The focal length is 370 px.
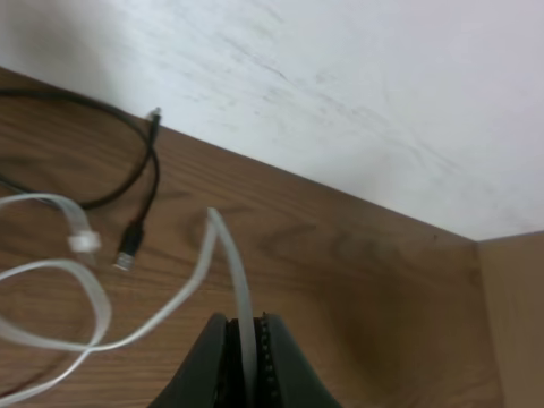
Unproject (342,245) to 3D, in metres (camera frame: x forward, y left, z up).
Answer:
(0.552, -0.103, -0.061)

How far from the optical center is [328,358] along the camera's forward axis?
47.3 cm

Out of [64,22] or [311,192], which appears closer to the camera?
[64,22]

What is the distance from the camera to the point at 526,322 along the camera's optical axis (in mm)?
820

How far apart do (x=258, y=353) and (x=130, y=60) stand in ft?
0.918

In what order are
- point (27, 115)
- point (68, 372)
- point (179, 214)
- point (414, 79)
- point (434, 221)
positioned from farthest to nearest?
point (434, 221), point (179, 214), point (414, 79), point (27, 115), point (68, 372)

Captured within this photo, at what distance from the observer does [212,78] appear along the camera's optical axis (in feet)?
1.033

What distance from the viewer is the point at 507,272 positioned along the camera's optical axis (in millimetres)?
865

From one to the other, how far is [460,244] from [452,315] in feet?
0.614

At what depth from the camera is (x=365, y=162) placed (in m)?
0.484

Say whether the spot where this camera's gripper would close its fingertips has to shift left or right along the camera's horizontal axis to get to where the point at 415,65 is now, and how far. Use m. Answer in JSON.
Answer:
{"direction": "right", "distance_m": 0.124}

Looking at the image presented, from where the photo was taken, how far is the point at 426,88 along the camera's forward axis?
1.111 ft

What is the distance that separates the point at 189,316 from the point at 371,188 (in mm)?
342

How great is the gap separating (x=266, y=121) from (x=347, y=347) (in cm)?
32.3

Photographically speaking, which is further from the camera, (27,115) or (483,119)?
(483,119)

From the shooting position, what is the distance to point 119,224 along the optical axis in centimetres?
32.5

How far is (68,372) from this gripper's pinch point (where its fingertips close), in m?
0.248

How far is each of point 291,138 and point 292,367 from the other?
1.211 ft

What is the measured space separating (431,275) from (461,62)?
0.511m

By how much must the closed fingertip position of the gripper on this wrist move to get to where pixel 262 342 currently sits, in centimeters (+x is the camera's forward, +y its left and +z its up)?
(-1.5, -0.6, 0.4)

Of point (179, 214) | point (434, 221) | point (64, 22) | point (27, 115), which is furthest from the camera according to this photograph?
point (434, 221)

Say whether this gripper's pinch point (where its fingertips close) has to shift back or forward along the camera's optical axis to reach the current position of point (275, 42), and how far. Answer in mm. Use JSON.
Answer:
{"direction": "forward", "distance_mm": 183}

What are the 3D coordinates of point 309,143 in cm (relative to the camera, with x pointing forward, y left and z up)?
(43.0, -4.3, 7.0)

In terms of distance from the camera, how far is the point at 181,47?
277mm

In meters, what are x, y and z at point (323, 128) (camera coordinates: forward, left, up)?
(0.400, -0.054, 0.081)

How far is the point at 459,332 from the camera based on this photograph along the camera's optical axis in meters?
0.752

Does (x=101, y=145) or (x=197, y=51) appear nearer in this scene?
(x=197, y=51)
